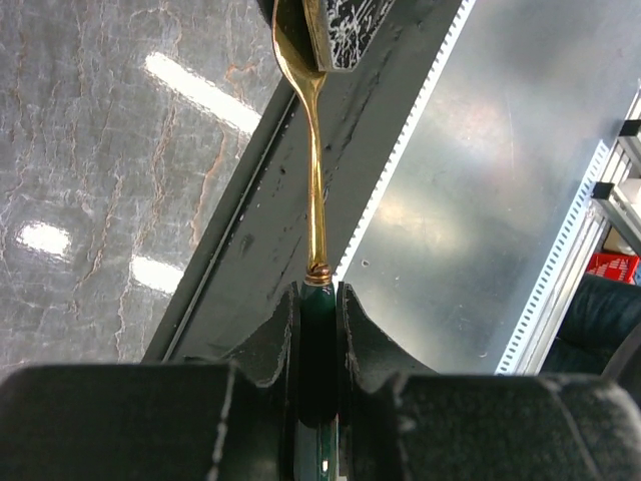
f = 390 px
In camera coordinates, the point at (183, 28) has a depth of 29.3 cm.
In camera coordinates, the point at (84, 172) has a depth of 28.0 cm.
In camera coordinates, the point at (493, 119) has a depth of 48.2 cm.
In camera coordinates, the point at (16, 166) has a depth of 25.9 cm.
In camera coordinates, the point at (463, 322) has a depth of 53.3 cm.
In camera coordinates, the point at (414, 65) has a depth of 40.2 cm.
